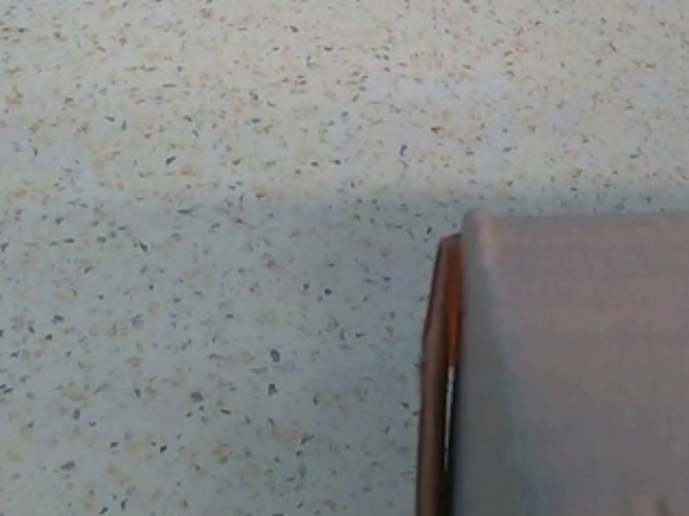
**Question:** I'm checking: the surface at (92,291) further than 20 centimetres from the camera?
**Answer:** Yes.

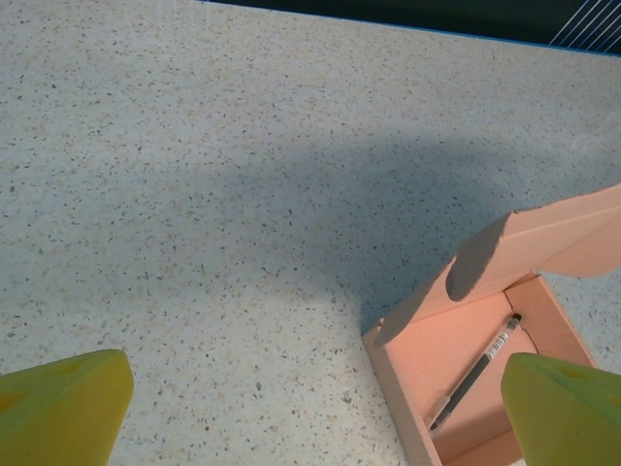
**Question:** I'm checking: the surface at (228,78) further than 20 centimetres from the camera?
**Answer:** Yes.

